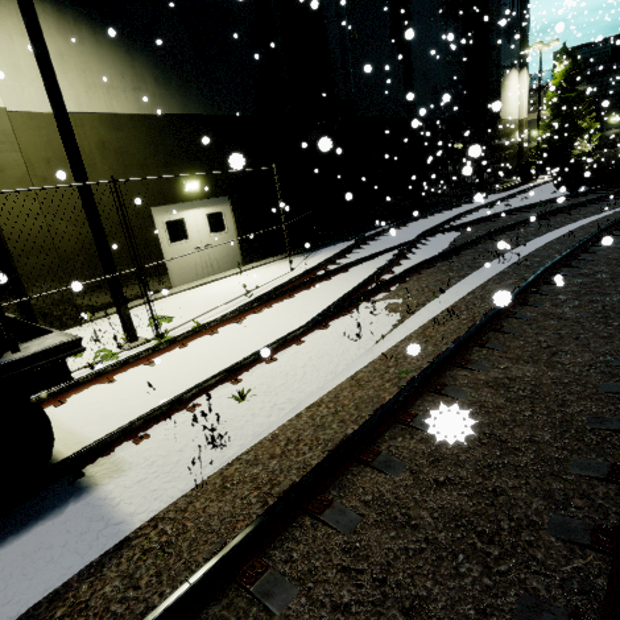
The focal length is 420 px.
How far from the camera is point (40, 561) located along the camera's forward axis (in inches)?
127

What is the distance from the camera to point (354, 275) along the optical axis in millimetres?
10896

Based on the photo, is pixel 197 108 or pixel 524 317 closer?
pixel 524 317

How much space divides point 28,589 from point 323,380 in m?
3.62

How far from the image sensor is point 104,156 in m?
11.8

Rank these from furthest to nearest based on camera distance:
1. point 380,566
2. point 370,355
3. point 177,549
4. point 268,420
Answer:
1. point 370,355
2. point 268,420
3. point 177,549
4. point 380,566

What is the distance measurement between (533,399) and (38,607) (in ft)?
15.2

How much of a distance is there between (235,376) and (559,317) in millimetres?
4898

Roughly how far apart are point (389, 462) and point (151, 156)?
12018 millimetres

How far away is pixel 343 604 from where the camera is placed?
247cm

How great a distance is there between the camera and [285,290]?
971cm

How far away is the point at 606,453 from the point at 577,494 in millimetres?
614

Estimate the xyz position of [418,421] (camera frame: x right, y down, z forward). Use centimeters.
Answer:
(110, 113, 416)

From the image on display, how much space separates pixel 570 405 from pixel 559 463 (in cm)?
98

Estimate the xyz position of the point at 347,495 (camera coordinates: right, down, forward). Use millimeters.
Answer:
(309, 1524, 3355)

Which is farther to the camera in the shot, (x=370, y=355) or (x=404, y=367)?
(x=370, y=355)

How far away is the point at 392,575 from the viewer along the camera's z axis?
261 centimetres

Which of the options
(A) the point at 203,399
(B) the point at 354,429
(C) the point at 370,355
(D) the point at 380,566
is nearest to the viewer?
(D) the point at 380,566

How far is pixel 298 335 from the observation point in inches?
273

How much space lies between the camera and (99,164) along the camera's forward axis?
11.7 meters

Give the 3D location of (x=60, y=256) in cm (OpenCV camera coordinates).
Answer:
(-639, -132, 1104)

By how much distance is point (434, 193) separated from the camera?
26.6 metres

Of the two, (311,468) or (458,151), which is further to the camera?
(458,151)
